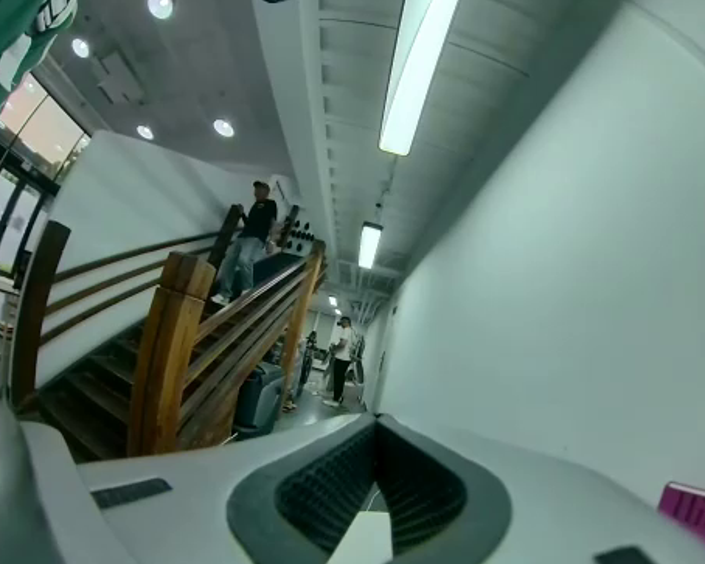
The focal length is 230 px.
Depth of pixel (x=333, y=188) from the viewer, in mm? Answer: 2310 mm
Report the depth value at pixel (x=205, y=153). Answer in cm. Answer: 251.6 cm
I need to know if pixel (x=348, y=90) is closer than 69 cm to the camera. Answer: no
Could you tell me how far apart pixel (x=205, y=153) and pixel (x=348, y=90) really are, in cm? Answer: 219.0 cm
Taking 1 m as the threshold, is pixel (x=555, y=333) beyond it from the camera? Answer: no
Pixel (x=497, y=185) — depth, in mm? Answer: 1014 mm
